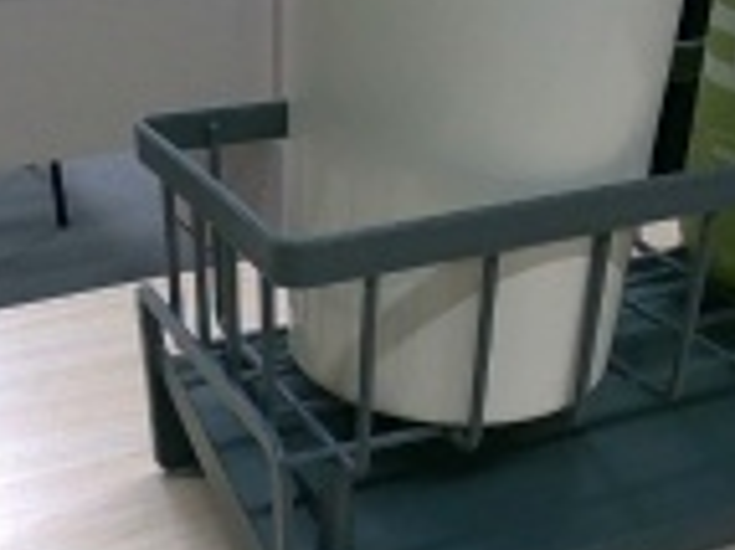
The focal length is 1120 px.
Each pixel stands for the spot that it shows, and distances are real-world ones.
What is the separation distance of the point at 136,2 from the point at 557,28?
1.40 meters

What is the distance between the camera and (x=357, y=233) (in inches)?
8.12

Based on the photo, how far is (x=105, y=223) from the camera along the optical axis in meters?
2.21

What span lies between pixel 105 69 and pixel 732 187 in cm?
140.2

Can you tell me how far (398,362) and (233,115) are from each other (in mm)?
80

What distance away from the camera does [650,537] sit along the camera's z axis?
0.28 metres

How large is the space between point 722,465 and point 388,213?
124 millimetres

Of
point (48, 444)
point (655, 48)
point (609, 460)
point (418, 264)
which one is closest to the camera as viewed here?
point (418, 264)

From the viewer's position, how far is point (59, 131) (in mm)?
1550

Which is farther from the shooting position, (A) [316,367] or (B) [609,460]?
(B) [609,460]

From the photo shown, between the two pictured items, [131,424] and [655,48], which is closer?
[655,48]

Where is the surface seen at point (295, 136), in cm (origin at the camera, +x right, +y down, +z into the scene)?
(-1.7, -3.0, 25.1)

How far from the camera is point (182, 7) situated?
1.57 meters

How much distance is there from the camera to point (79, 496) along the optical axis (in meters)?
0.30

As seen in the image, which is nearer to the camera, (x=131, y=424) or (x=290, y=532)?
(x=290, y=532)

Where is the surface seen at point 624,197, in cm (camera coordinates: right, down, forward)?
(4.9, -1.4, 23.1)

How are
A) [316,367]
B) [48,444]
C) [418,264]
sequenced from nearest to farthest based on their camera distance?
[418,264], [316,367], [48,444]

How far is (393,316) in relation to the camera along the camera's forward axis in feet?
0.78

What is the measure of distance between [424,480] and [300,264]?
0.09 m

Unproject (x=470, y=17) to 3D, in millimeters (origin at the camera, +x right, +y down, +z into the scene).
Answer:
(18, -47, 216)

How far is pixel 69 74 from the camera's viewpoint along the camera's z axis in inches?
60.08

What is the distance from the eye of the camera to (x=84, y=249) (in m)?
2.10

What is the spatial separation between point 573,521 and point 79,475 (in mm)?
137
